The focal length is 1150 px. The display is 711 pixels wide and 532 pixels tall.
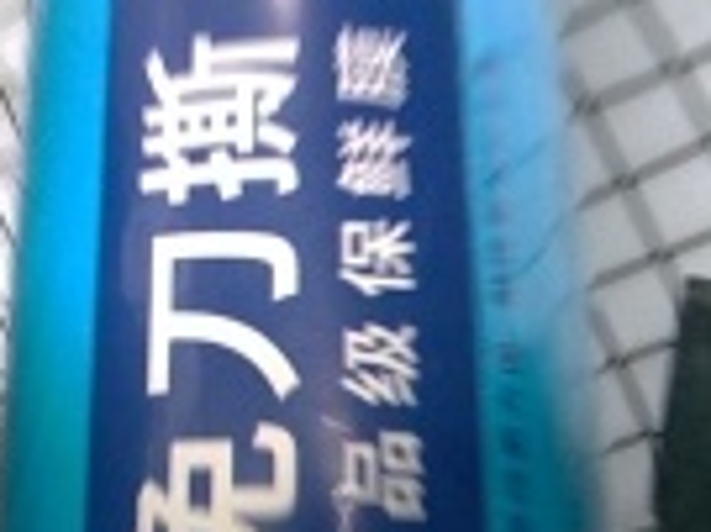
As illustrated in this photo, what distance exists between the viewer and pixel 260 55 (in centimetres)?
9.7

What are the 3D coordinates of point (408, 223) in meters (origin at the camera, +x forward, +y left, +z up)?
(0.095, -0.004, 0.003)

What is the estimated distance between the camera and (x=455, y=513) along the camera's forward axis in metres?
0.089

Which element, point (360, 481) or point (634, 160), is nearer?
point (360, 481)

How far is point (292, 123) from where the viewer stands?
9.5 centimetres

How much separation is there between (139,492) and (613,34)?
0.444ft

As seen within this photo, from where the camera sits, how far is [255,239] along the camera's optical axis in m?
0.092

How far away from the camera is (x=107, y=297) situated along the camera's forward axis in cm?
9.1

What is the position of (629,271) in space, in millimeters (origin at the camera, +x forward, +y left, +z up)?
(195, -42, -1)

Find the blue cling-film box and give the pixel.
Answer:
(297, 308)

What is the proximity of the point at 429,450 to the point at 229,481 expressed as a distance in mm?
15

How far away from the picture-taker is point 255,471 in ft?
0.283

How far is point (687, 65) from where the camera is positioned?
0.195 metres

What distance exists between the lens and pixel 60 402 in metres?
0.090
